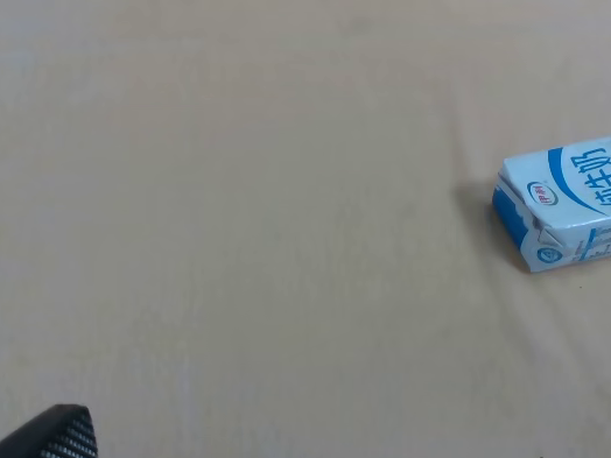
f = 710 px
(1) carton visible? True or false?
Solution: True.
